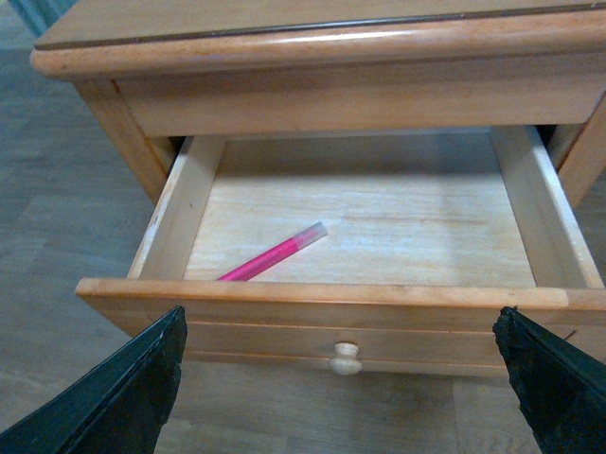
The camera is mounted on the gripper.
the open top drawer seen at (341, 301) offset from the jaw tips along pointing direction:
104 millimeters
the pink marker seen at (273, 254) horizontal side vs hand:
Left
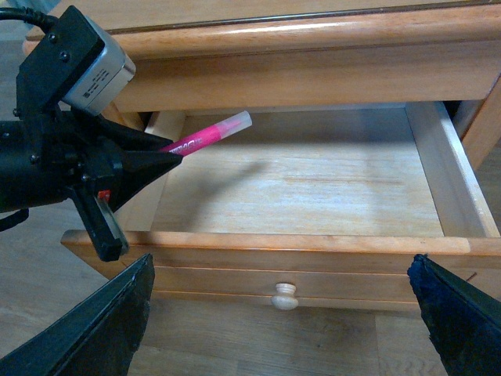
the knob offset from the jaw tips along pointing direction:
113 millimeters
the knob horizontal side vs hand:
Right
